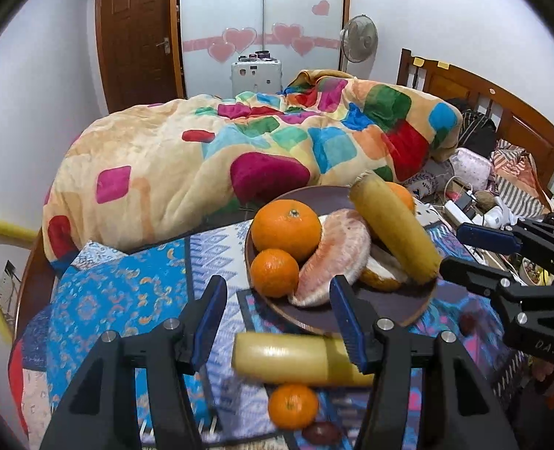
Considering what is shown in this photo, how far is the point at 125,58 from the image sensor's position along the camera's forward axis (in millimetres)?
1451

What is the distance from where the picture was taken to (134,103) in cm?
184.7

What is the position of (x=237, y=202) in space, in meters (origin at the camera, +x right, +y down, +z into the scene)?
(-0.071, -0.041, 0.405)

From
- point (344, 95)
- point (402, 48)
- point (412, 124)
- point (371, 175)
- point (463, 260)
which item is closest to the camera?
point (463, 260)

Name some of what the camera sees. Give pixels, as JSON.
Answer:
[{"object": "plate", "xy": [330, 318]}]

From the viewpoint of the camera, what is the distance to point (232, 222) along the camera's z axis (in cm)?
42.5

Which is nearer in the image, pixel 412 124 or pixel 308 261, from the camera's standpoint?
pixel 308 261

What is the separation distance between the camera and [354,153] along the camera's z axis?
19.50 inches

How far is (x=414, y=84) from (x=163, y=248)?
5.630ft

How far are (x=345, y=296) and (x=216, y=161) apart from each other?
0.356 m

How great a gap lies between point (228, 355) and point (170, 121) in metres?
0.706

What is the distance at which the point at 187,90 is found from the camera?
5.066ft

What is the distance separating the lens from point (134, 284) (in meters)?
0.197

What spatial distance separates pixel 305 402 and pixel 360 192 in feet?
0.526

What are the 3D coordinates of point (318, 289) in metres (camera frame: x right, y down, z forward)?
(0.031, 0.049, 0.165)

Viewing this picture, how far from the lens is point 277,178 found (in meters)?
0.393

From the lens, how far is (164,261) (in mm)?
222

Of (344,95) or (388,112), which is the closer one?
(388,112)
